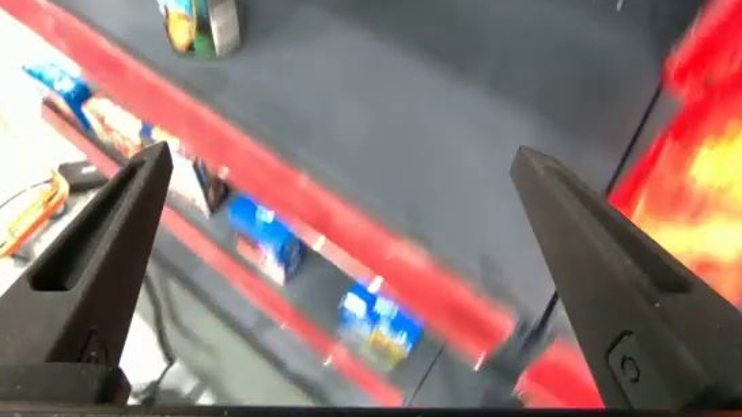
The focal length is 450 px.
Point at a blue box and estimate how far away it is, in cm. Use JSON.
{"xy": [271, 247], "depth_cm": 53.4}
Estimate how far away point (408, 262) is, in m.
0.27
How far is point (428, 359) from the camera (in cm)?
55.6
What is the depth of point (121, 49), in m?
0.37
